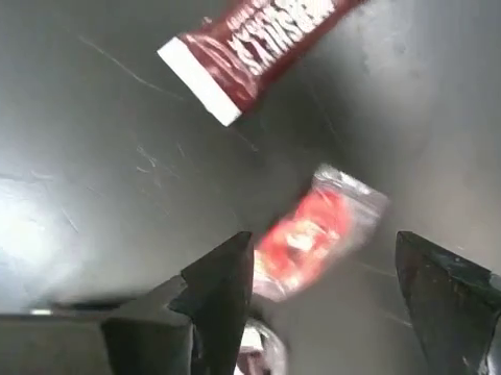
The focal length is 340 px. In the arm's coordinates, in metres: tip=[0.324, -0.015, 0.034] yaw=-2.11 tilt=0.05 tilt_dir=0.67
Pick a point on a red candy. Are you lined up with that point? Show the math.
Red candy: at (307, 242)
Where the gripper would land: (322, 216)
Gap right in the picture ≈ -0.006 m
Gap up in the picture ≈ -0.010 m
Picture right, in the arm's axes = (cos(yaw), sin(yaw)) = (cos(-2.11), sin(-2.11)) = (-0.513, -0.858)
Picture up, in the arm's axes = (-sin(yaw), cos(yaw)) = (0.858, -0.513)
Move = gap right × picture right + gap up × picture up = -0.006 × (-0.513, -0.858) + (-0.010) × (0.858, -0.513) = (-0.006, 0.010) m
New position = tip + move = (0.324, -0.015) + (-0.006, 0.010) = (0.318, -0.005) m
Distance to move = √((-0.006)² + 0.010²) = 0.012 m
Lined up (within 0.02 m)? 0.012 < 0.02, so yes
